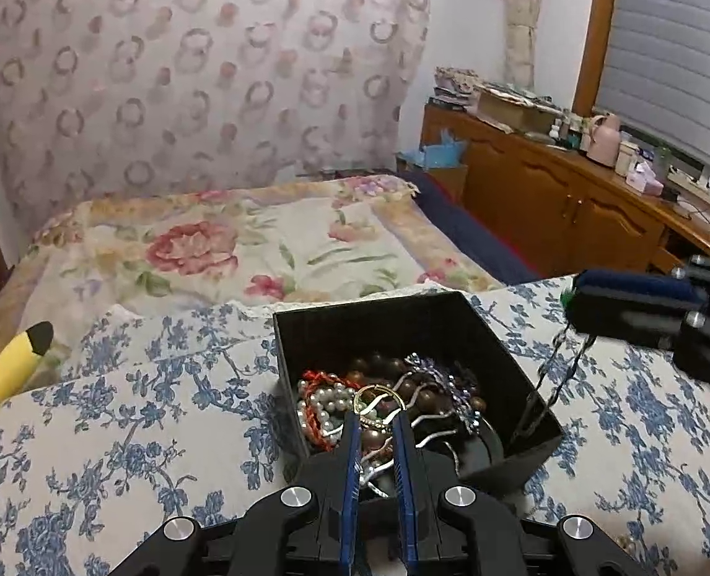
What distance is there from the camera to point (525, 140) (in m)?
1.476

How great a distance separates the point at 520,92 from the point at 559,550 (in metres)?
1.957

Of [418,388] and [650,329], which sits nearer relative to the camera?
[650,329]

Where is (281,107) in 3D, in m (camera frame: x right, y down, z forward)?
(-0.382, -0.933, 1.780)

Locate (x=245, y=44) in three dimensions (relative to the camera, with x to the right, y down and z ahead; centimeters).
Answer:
(-53.9, -119.4, 152.2)

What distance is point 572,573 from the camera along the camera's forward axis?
4.6cm

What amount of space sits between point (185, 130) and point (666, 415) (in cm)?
200.2

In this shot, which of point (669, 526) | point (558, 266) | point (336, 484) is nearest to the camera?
point (336, 484)

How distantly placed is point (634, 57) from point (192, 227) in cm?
204.5

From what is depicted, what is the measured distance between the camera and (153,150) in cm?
161.9

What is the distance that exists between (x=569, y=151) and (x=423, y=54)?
3.337 ft

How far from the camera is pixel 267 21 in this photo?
1494 mm

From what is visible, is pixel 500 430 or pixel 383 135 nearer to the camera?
pixel 500 430

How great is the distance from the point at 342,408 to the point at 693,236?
4.250 feet

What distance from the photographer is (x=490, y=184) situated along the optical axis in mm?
1715

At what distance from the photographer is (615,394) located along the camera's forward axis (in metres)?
0.259

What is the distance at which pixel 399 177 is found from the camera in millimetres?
1489

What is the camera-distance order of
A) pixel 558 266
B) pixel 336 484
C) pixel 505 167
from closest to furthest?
pixel 336 484 → pixel 558 266 → pixel 505 167

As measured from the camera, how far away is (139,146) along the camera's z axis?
1.575 meters

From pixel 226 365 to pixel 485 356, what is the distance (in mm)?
179

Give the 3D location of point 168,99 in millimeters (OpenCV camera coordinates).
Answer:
(-897, -924, 1519)

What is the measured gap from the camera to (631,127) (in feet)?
4.427
